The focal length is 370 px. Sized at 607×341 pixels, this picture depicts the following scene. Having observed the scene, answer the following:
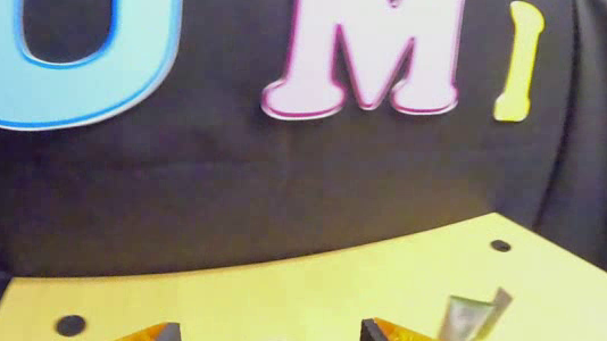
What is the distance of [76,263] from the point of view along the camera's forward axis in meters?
0.499

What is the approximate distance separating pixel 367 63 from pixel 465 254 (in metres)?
0.485

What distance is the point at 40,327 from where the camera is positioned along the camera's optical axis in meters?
0.396

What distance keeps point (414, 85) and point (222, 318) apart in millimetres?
491

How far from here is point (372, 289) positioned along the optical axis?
1.910ft

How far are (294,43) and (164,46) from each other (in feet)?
0.544

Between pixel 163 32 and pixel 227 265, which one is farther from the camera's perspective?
pixel 227 265

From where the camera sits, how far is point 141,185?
1.536 feet

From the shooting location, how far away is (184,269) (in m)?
0.559

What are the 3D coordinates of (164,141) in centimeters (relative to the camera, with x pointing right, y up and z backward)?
(-18.3, 4.3, -45.4)

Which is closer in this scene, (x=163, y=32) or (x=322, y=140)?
(x=163, y=32)

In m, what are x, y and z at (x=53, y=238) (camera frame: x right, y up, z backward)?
(-0.391, -0.127, -0.468)

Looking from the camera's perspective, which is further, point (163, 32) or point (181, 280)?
point (181, 280)

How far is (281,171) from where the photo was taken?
0.517 m

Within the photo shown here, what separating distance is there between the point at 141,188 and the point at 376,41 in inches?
15.84

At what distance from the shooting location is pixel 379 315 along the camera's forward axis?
522 mm

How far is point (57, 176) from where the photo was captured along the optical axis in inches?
16.81

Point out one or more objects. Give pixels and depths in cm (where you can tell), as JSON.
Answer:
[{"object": "pale wooden desk", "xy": [268, 289], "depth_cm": 56.6}, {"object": "silvery sachet", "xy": [473, 316]}]
